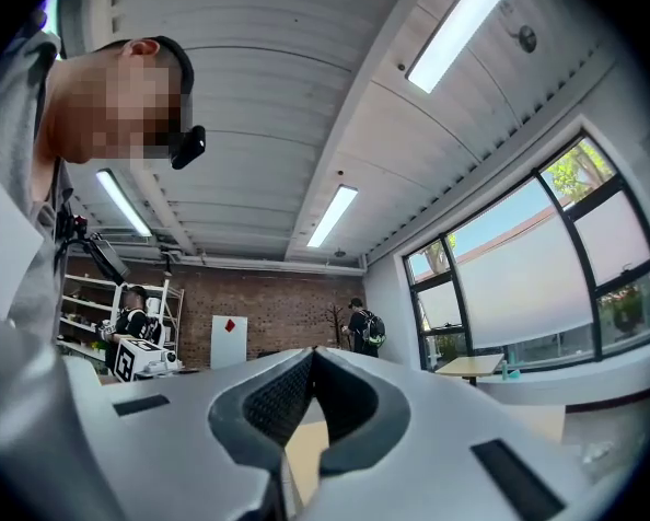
- more remote of pixel column 419, row 152 and pixel column 288, row 239: Pixel column 288, row 239.
- camera depth of pixel column 348, row 184: 6.2 feet.
- closest between pixel column 444, row 254 and pixel column 420, row 155: Pixel column 420, row 155.
- camera-to-pixel column 429, row 227 distance: 7.8 feet.
- pixel column 266, row 134 camera range: 4.1 feet.
